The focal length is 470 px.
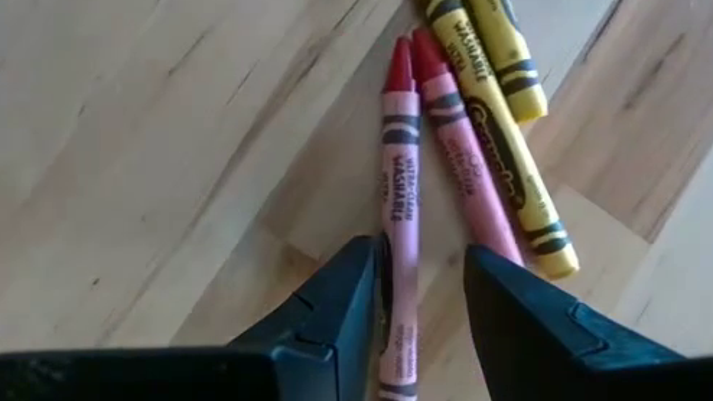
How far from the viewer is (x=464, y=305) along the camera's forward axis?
111mm

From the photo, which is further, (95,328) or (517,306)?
(95,328)

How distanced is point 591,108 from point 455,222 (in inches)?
1.73

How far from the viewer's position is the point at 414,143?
10.7cm

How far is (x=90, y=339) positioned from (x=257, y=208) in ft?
0.15

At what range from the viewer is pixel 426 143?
10.9 cm

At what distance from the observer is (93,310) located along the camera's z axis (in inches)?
4.20

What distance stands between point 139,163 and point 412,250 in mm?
64

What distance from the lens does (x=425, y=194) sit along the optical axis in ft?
0.36

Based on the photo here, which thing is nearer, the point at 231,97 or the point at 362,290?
the point at 362,290

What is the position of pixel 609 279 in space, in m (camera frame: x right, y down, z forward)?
(0.063, 0.020, 0.113)

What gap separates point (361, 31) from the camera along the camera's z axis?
10.7cm

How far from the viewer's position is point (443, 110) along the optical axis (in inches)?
4.17

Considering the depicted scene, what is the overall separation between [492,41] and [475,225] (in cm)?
4.3

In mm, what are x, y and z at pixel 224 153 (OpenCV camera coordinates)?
(-29, -11, 107)

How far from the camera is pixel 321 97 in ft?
0.35

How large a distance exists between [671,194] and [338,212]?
84 mm

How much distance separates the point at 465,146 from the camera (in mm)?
105

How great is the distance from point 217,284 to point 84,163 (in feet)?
0.13

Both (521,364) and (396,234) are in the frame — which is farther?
(396,234)

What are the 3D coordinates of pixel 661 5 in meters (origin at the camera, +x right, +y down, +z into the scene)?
(0.077, -0.049, 0.111)
